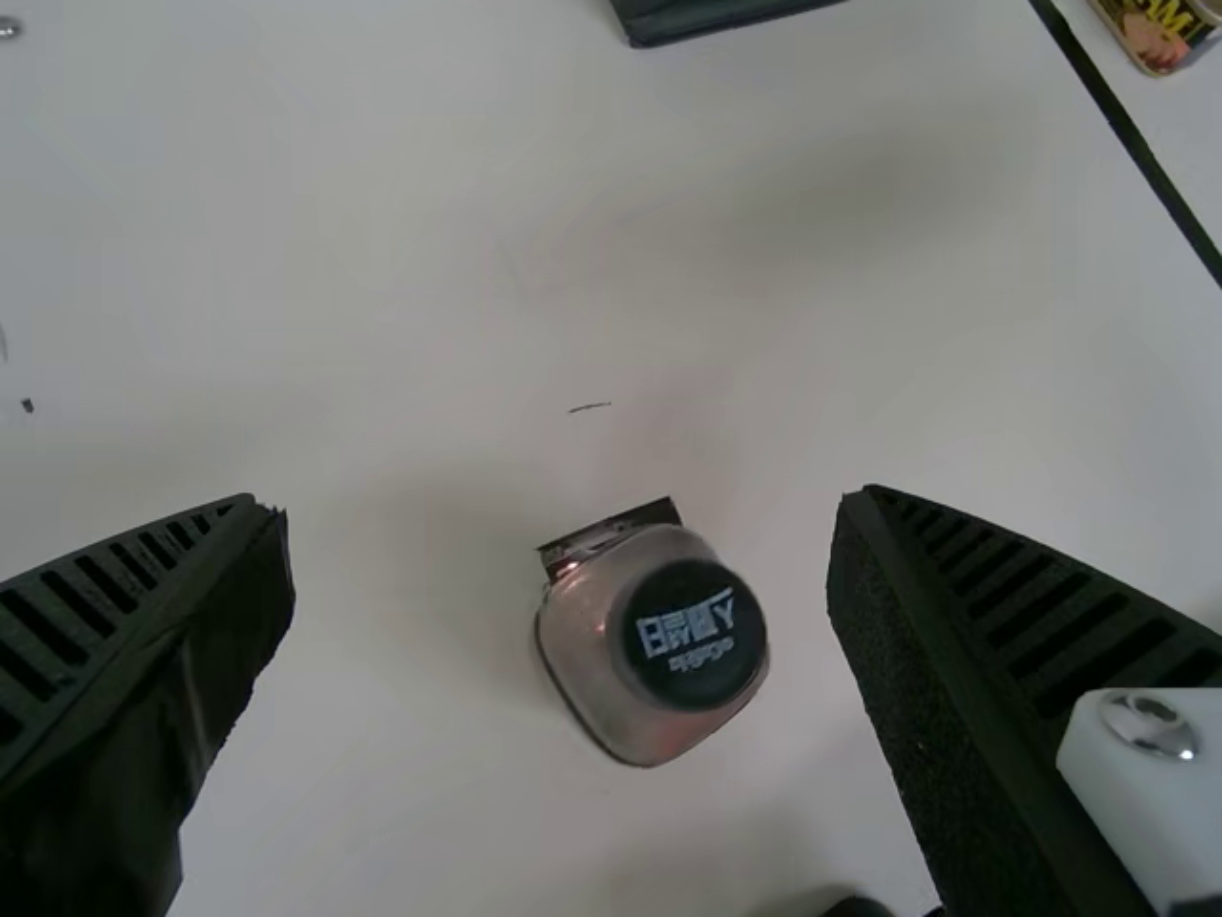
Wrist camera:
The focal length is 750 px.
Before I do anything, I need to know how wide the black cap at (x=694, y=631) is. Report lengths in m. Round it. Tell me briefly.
Looks like 0.04 meters.
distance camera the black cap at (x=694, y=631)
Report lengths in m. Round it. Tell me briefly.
Roughly 0.19 meters.
